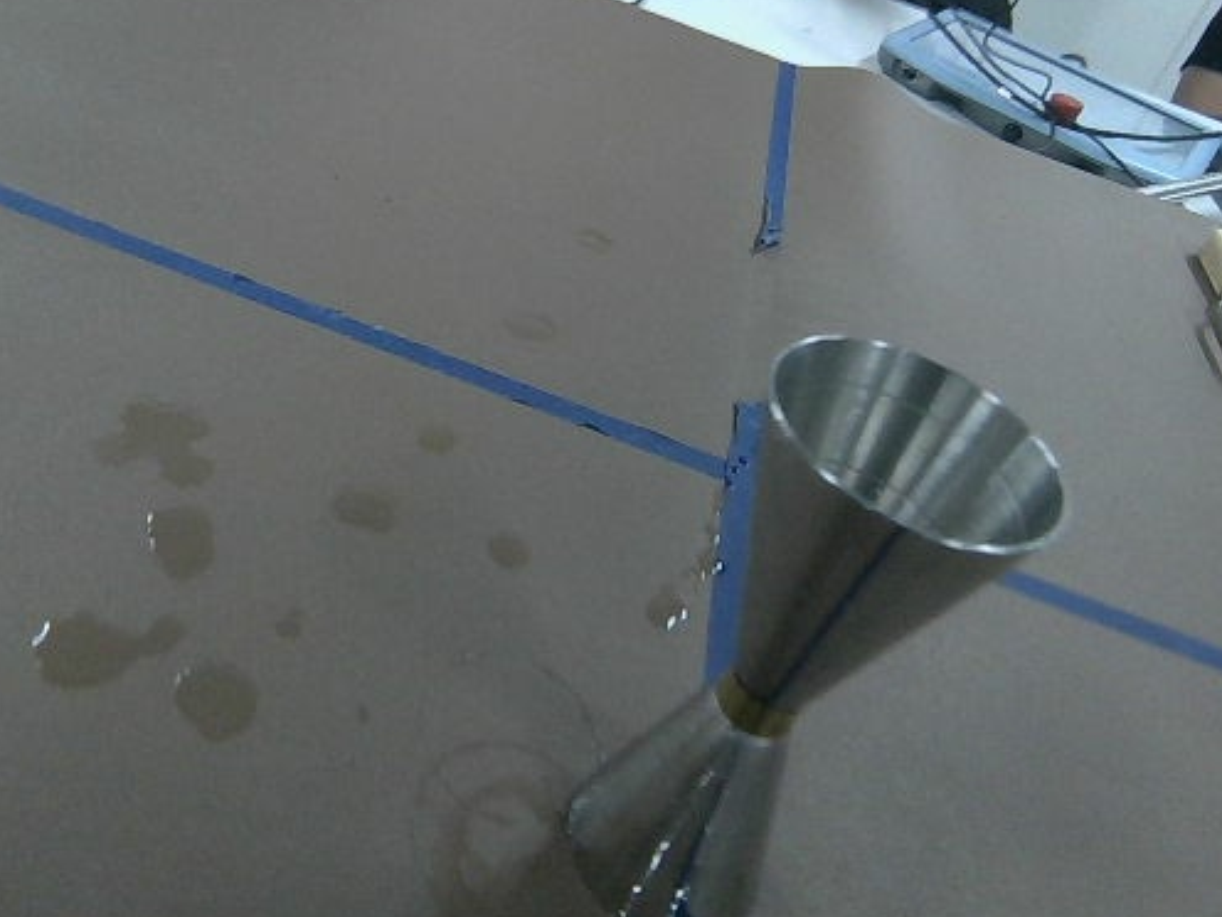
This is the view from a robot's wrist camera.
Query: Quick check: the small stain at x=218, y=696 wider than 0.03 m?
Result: No
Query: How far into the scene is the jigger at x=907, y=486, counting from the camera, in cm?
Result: 19.1 cm or so.
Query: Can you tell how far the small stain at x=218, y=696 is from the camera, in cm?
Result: It's 23.9 cm away.
